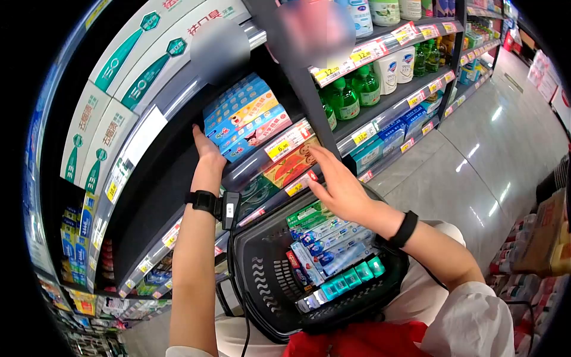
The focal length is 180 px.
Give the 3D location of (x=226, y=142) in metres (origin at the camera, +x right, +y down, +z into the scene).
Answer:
(-0.151, -0.097, 0.334)

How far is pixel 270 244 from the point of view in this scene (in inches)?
26.86

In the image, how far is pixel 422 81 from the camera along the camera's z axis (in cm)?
45.8

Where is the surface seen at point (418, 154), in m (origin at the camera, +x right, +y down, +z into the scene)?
(0.594, -0.191, 0.787)

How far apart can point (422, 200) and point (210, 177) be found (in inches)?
34.19

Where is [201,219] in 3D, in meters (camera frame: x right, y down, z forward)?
(-0.163, 0.046, 0.263)

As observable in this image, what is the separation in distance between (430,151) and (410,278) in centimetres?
74.9

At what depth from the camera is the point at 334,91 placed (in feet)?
1.45

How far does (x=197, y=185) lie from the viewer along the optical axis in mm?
288

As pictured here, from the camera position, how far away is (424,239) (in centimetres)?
23.0

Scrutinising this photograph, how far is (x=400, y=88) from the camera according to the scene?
0.47 m

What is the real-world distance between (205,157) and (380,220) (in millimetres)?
321

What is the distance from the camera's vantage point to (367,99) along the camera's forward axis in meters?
0.45

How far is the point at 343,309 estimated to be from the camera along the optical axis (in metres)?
0.42

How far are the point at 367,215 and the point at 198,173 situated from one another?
11.78 inches

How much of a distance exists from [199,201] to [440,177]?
97.8cm

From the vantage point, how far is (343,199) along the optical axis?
11.03 inches

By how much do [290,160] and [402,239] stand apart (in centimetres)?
30.6
